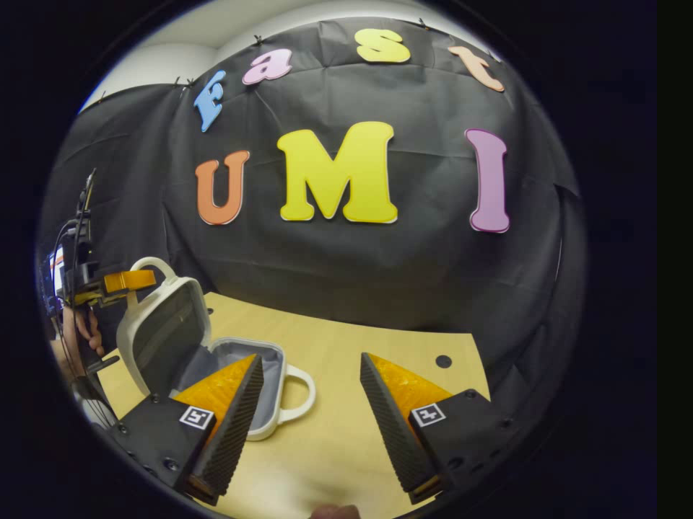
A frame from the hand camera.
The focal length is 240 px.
Camera-to-point at (339, 236) range in centimeters? -> Roughly 71.0 centimetres.
How far does the point at (122, 382) lie from the point of view of this shot in centimeters? -> Roughly 30.6 centimetres.
Is the point at (450, 129) more in the foreground than the point at (499, 288)? -> Yes.
So how far is the point at (451, 362) from the point at (122, 382) in centimeters? -> Roughly 90.9 centimetres.
Now find how far the point at (499, 288) is from the point at (336, 210). Measure in centimeters. -> Roughly 58.2 centimetres.
Tell me how far into the scene the point at (296, 127) sits, measured from the camera. Measure in centimeters. -> Roughly 65.3 centimetres.
How far is the point at (336, 210) from where the picture was taken in centimeters? -> Roughly 69.0 centimetres.
